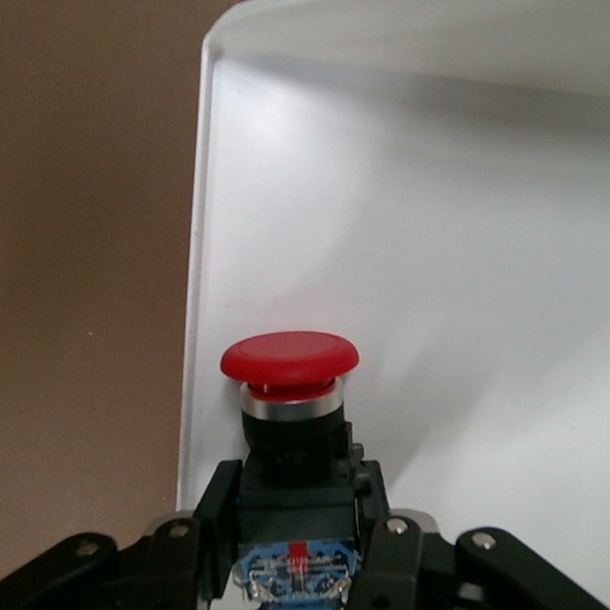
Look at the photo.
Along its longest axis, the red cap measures four centimetres.
